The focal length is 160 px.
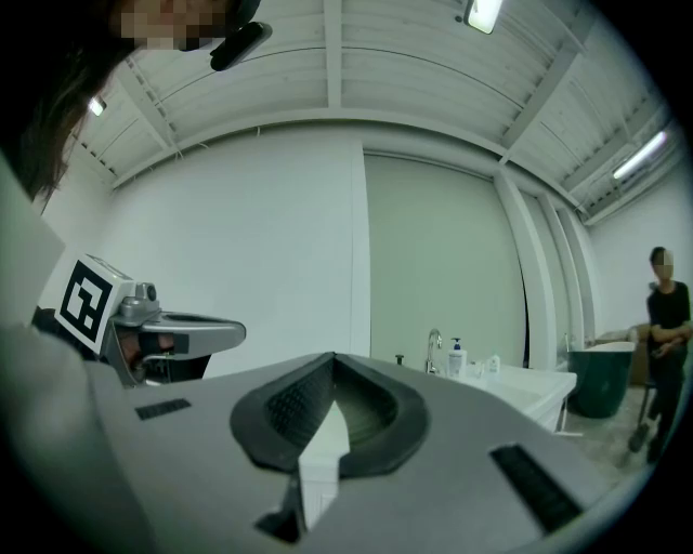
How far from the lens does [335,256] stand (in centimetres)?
84.0

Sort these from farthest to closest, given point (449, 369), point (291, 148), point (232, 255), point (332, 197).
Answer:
1. point (291, 148)
2. point (332, 197)
3. point (232, 255)
4. point (449, 369)

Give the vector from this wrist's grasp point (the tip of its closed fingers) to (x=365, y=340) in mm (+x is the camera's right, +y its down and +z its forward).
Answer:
(130, 248, 628)

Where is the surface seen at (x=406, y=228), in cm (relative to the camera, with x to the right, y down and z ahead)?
(47.4, -33.7, 107.8)

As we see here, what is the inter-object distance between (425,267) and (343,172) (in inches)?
33.18

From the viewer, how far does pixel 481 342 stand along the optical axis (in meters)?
0.894

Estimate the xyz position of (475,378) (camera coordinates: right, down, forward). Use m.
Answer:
(0.656, 0.489, 0.573)

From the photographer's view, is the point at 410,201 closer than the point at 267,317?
No

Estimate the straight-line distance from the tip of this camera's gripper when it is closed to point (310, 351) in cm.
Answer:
69.4

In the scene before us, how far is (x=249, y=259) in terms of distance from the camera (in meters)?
0.837

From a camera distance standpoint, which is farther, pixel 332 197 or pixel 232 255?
pixel 332 197

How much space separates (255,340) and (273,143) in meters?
1.516

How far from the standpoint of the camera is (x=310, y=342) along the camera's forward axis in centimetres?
73.1

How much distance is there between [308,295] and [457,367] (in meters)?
0.785

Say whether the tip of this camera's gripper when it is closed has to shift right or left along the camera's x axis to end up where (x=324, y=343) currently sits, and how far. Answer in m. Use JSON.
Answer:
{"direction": "left", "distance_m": 0.063}

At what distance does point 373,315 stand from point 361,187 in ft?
2.610

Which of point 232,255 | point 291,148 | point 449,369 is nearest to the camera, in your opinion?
point 449,369

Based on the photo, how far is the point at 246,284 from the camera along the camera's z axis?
0.801 meters

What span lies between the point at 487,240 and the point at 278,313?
1.667m

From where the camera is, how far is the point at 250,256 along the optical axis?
84.0 cm

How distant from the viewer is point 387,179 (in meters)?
1.197

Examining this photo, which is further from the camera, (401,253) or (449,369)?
(401,253)

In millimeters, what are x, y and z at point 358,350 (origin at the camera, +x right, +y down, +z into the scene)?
(92, 344, 723)

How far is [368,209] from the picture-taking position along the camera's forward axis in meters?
1.109

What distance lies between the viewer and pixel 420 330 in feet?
2.973

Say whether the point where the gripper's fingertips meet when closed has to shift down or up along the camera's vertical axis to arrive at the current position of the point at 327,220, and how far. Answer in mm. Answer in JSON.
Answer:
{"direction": "up", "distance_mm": 373}

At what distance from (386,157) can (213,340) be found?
1716 mm
